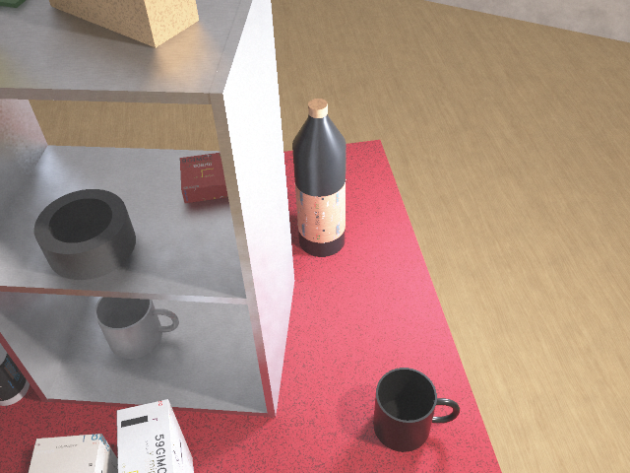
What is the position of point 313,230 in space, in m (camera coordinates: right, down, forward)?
(-0.003, -0.011, 1.120)

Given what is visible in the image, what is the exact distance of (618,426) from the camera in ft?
5.498

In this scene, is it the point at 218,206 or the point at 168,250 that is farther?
the point at 218,206

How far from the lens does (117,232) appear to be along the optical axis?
75.2cm

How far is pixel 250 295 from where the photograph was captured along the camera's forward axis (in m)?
0.732

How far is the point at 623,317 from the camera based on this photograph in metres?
1.909

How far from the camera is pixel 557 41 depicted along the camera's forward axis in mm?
2973

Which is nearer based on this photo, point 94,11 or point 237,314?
point 94,11

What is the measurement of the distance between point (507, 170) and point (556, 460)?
1120mm

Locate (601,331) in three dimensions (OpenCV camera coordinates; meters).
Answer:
(0.856, 0.284, 1.878)

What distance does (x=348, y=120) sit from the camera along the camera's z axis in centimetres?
260.9

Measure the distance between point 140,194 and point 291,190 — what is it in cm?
47.3

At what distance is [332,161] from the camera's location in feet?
3.300

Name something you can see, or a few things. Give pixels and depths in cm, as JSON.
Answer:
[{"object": "bottle", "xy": [320, 182], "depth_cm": 103.3}]

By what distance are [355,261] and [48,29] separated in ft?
2.265

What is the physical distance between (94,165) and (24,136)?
10.0cm

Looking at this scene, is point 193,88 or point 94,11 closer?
point 193,88

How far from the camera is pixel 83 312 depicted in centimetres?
108.6
